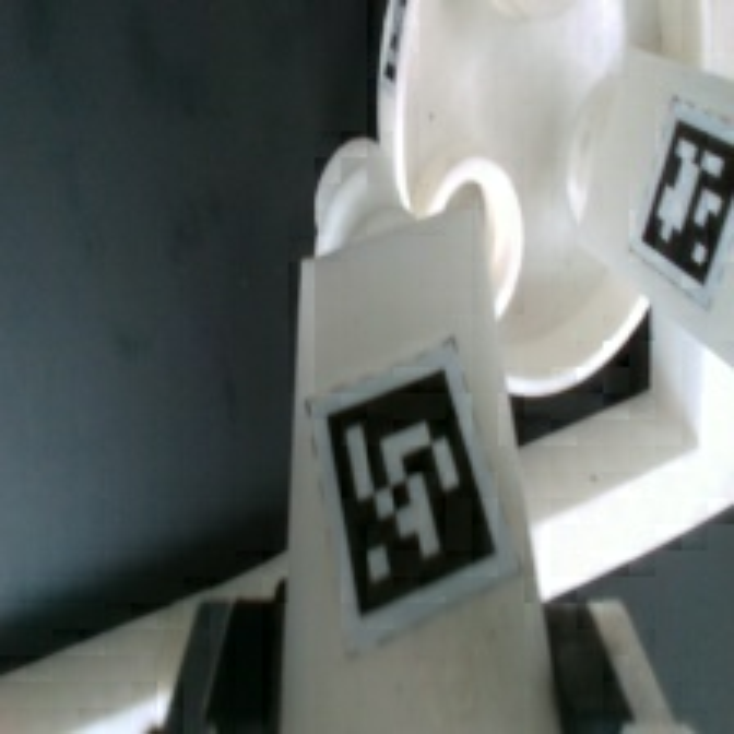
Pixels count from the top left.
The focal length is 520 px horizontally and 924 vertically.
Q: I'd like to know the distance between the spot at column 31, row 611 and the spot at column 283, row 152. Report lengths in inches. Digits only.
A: 5.5
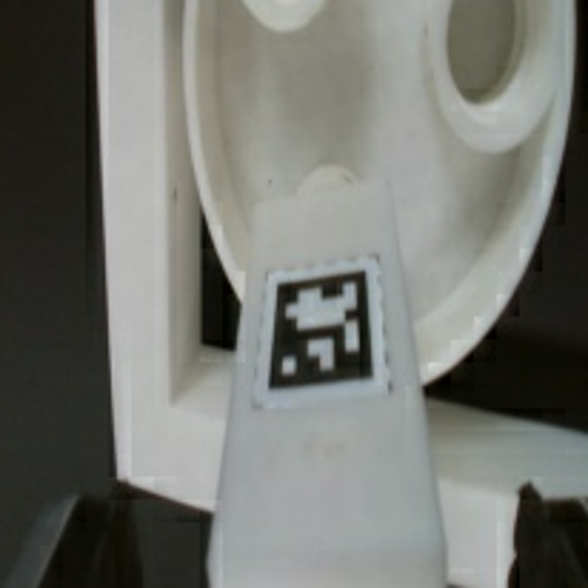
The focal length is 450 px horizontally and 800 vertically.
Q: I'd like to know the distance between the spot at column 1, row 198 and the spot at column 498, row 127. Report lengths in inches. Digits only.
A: 7.0
